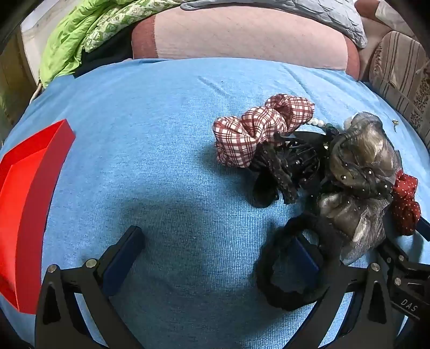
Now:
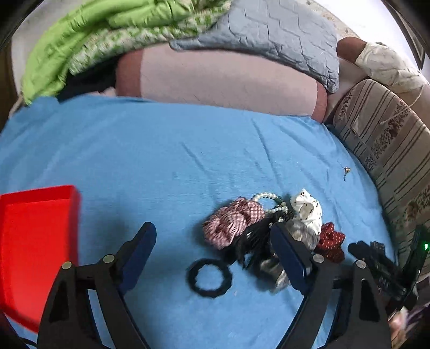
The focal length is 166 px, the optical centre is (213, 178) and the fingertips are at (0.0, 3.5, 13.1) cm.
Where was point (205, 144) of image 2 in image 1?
[226, 76]
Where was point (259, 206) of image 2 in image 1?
[305, 100]
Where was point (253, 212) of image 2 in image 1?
[296, 108]
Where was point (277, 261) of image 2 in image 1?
[346, 199]
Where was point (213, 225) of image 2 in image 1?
[230, 121]
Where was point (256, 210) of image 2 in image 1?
[301, 105]
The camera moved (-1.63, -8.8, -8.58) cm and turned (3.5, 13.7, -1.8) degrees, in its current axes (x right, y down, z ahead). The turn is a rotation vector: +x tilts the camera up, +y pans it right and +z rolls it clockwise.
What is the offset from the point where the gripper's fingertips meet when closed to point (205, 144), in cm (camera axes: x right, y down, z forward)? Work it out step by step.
Match in image 1: (226, 76)
Lens distortion: too large to triangulate
Estimated depth ≈ 33.8 cm
Right of the camera ≈ -1.6 cm
Down from the camera ≈ -7.1 cm
Offset = (right, down, depth) − fingertips = (-1.6, -7.1, 33.8) − (0.0, 3.5, 13.1) = (-1.6, -10.6, 20.7) cm
Between the fingers? no
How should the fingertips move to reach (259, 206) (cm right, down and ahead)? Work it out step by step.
Match in image 1: (305, 100)
Lens distortion: too large to triangulate
Estimated depth ≈ 20.8 cm
Right of the camera ≈ 5.9 cm
Down from the camera ≈ 3.6 cm
Offset = (right, down, depth) − fingertips = (5.9, 3.6, 20.8) − (0.0, 3.5, 13.1) = (5.9, 0.1, 7.7) cm
Between the fingers? no
